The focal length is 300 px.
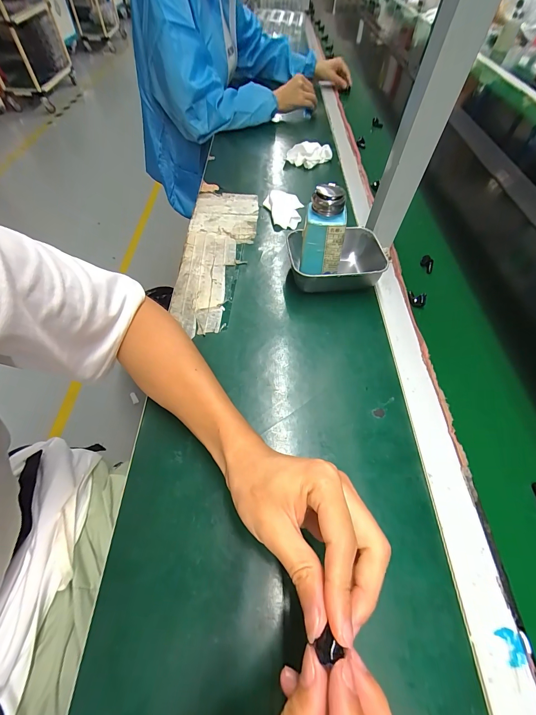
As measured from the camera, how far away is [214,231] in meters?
0.529

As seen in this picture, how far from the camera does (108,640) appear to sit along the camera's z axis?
235 mm

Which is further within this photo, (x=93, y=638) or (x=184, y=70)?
(x=184, y=70)

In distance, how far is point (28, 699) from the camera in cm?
32.8

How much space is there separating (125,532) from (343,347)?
0.309 metres

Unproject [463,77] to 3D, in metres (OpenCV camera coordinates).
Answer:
(0.204, -0.293, 0.318)

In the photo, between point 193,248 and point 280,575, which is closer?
point 280,575

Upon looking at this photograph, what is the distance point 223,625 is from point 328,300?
0.385m

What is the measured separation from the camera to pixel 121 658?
0.229 metres

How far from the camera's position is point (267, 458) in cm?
23.0

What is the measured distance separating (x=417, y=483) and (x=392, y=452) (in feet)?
0.115

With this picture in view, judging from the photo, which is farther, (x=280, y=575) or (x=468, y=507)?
(x=468, y=507)

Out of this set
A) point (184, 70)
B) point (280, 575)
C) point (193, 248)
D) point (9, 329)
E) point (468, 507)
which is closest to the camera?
point (9, 329)

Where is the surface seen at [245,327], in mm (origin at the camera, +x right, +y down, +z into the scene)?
(-30, -40, 411)

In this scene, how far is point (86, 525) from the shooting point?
0.399 metres

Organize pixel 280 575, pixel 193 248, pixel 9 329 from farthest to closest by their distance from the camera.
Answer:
pixel 193 248, pixel 280 575, pixel 9 329

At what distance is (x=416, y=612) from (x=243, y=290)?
0.398 meters

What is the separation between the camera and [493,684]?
226mm

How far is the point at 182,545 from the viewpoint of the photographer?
0.270 m

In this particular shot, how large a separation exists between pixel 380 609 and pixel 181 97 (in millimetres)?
958

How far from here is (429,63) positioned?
32.4 centimetres

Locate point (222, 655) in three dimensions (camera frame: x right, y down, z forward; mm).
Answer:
(-34, 226, 231)

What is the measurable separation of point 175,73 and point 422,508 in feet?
3.026
